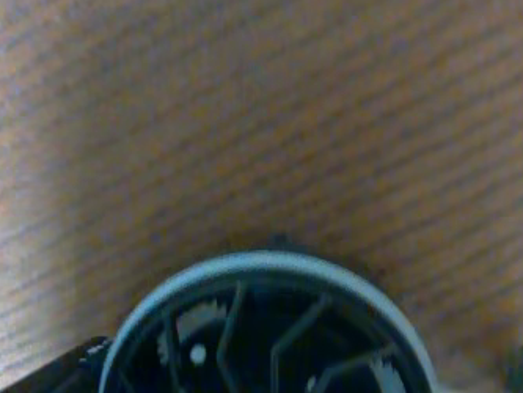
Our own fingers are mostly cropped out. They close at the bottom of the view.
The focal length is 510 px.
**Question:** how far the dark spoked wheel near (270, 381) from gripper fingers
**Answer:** The dark spoked wheel near (270, 381) is 0.023 metres away.

